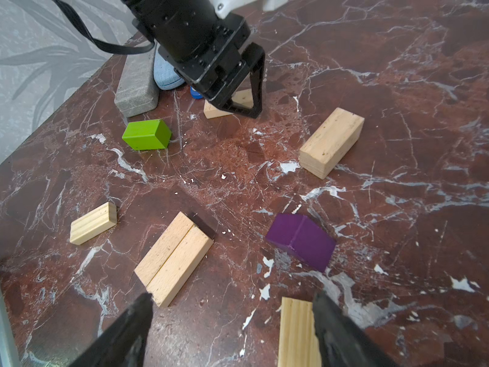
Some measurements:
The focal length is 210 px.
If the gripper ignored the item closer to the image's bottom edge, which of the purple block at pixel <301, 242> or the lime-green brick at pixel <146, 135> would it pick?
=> The lime-green brick
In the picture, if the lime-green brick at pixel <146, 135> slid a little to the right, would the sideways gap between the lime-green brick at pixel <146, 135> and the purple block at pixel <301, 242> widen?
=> No
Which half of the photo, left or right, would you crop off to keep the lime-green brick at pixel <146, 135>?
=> Right
